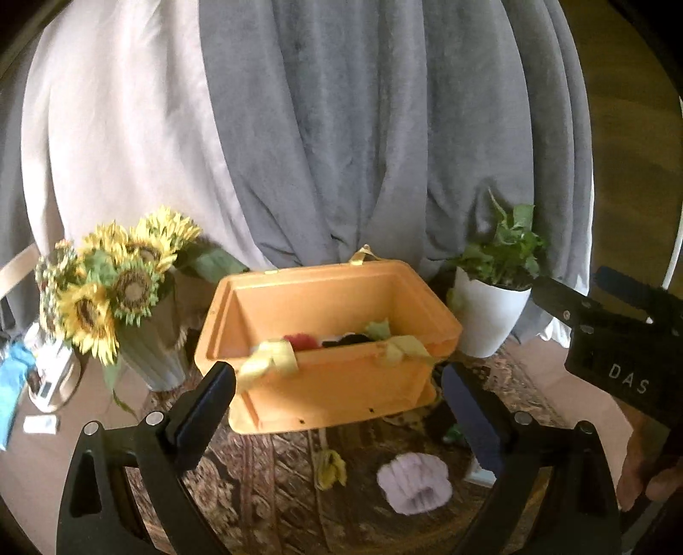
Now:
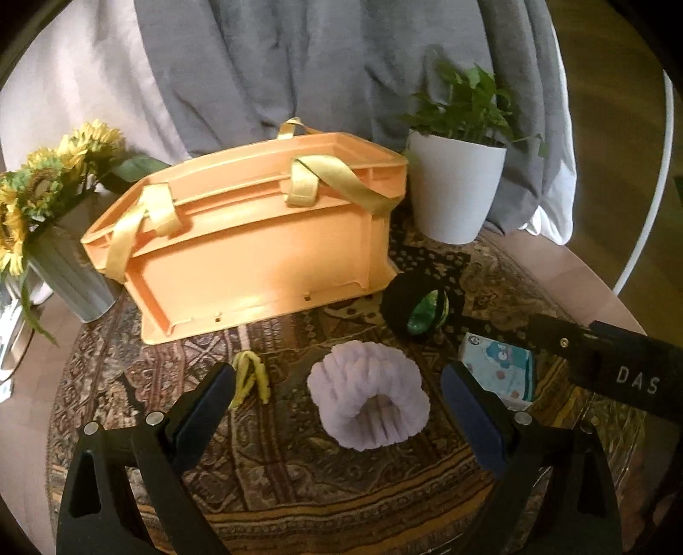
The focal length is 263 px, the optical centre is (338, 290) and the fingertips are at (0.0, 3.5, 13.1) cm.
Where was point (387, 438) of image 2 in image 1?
[423, 507]
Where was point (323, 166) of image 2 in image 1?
[409, 345]
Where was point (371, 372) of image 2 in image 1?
[424, 476]
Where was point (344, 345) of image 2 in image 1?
[406, 455]
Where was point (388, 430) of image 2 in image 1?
[424, 503]
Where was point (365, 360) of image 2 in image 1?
[420, 467]
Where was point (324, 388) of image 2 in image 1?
[392, 483]
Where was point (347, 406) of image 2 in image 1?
[409, 494]
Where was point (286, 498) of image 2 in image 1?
[357, 544]
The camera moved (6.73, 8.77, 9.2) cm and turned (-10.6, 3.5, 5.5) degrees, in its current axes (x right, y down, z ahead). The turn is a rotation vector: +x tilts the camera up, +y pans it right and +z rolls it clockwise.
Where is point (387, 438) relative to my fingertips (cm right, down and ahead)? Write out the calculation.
Match in image 1: (423, 507)
Lens distortion: too large to triangulate
Depth ≈ 15.9 cm
Right of the camera ≈ 3.4 cm
Down from the camera ≈ 10.3 cm
From the fingertips = (right, down, depth) - fingertips = (3.4, 10.3, 15.9) - (0.0, 3.5, 13.1) = (3.4, 6.8, 2.8) cm
Between the fingers? no
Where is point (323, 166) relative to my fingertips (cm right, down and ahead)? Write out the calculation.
Match in image 1: (409, 345)
Lens distortion: too large to triangulate
Depth ≈ 16.5 cm
Right of the camera ≈ -1.0 cm
Down from the camera ≈ -8.4 cm
From the fingertips = (right, down, depth) - fingertips = (-1.0, -8.4, 16.5) - (0.0, 3.5, 13.1) = (-1.0, -11.9, 3.4) cm
Between the fingers? no
